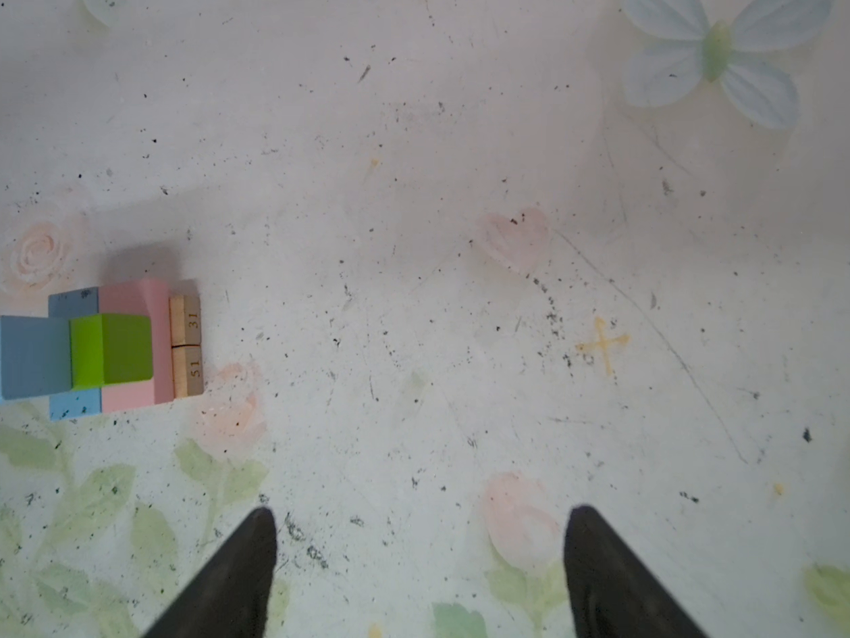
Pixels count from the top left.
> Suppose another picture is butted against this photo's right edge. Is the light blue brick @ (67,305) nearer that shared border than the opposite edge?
no
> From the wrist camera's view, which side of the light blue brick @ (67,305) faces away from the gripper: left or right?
left
